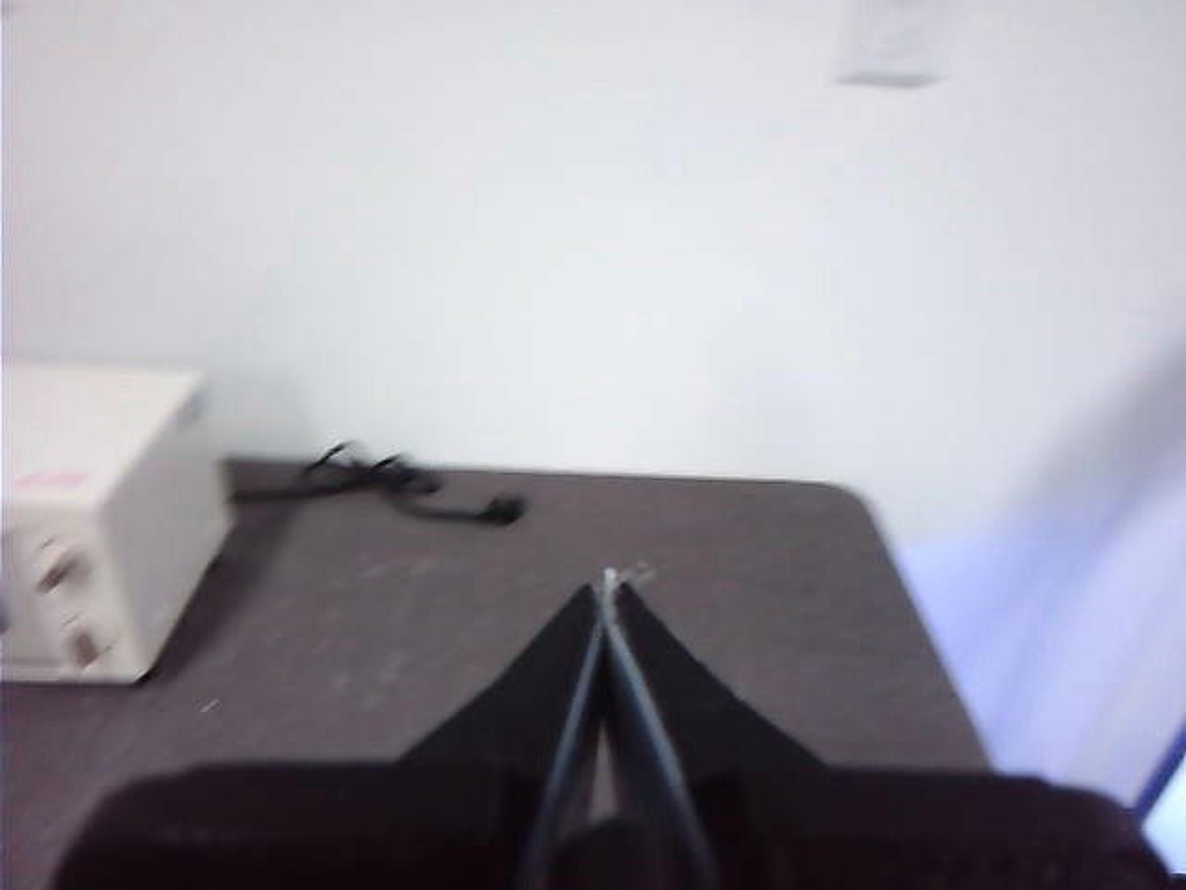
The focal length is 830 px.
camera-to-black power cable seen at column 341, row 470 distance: 97.8 centimeters
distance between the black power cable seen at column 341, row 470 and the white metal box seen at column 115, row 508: 35.8 centimeters
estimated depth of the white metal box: 62.4 centimeters
